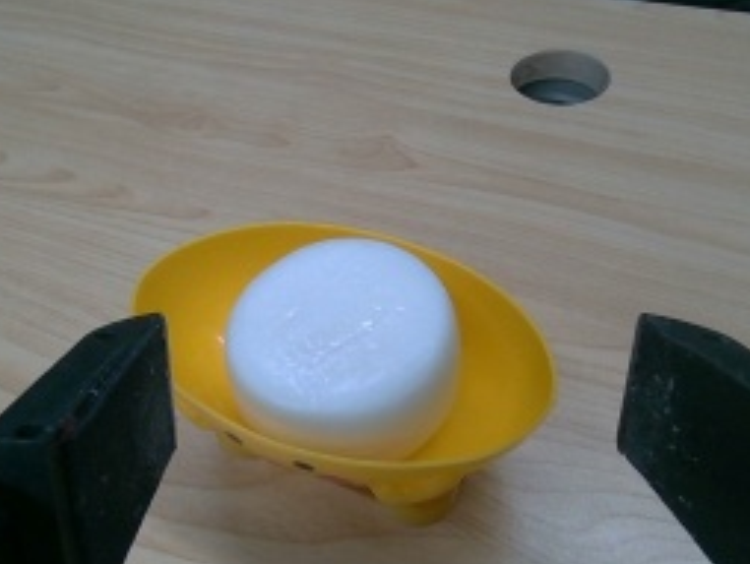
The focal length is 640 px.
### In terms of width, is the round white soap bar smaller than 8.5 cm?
yes

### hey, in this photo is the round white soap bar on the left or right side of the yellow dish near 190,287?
right

